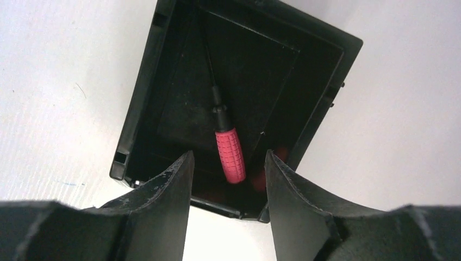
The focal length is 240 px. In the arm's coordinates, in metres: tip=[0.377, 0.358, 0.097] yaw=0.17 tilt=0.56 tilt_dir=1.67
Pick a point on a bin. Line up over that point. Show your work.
Bin: at (152, 87)
Spot straight below the gripper: (227, 126)
Error right in the image ~ -0.049 m
Error up in the image ~ 0.042 m
Image right, in the arm's axes = (cos(yaw), sin(yaw)) = (cos(0.17), sin(0.17)) = (0.986, 0.169)
Image up, in the arm's axes = (-sin(yaw), cos(yaw)) = (-0.169, 0.986)
Move = error right * image right + error up * image up = -0.049 * (0.986, 0.169) + 0.042 * (-0.169, 0.986) = (-0.055, 0.033) m
Goal = tip + move = (0.377, 0.358) + (-0.055, 0.033) = (0.322, 0.391) m
Distance to move = sqrt((-0.055)**2 + 0.033**2) = 0.064 m
Already lined up (within 0.02 m)? 0.064 >= 0.02, so no
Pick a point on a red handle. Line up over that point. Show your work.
Red handle: at (230, 155)
Spot straight below the gripper: (227, 126)
Error right in the image ~ 0.003 m
Error up in the image ~ -0.026 m
Image right, in the arm's axes = (cos(yaw), sin(yaw)) = (cos(0.17), sin(0.17)) = (0.986, 0.169)
Image up, in the arm's axes = (-sin(yaw), cos(yaw)) = (-0.169, 0.986)
Move = error right * image right + error up * image up = 0.003 * (0.986, 0.169) + (-0.026) * (-0.169, 0.986) = (0.007, -0.025) m
Goal = tip + move = (0.377, 0.358) + (0.007, -0.025) = (0.384, 0.333) m
Distance to move = sqrt(0.007**2 + (-0.025)**2) = 0.026 m
Already lined up (within 0.02 m)? 0.026 >= 0.02, so no
